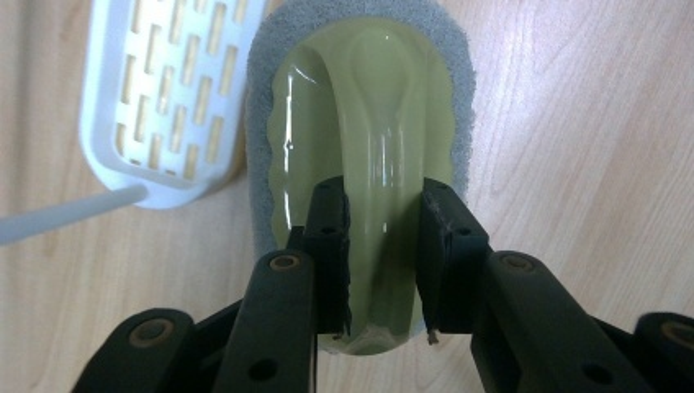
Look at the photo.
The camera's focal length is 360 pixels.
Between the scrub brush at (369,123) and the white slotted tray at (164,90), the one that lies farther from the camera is the white slotted tray.
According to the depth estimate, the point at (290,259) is 0.08 m from the camera.
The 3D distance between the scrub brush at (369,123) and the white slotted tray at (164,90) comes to 0.12 m.
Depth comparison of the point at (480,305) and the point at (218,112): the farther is the point at (218,112).
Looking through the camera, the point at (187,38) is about 0.16 m away.
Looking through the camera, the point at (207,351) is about 0.06 m away.
